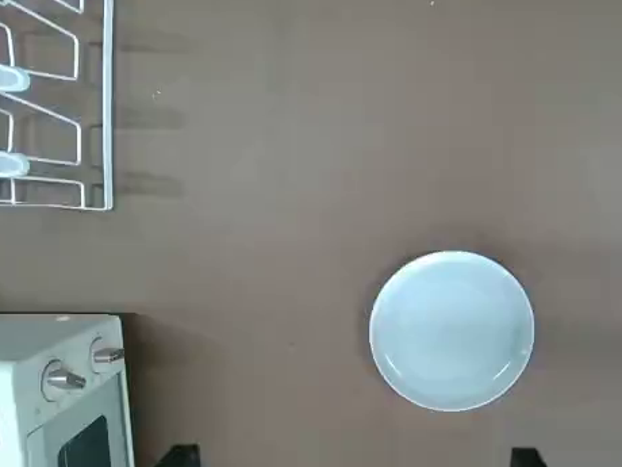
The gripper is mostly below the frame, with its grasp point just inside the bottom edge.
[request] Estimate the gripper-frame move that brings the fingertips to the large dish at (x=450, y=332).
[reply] Right 7.4 centimeters, down 5.9 centimeters and forward 43.9 centimeters
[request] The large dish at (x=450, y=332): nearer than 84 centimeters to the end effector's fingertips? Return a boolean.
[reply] True
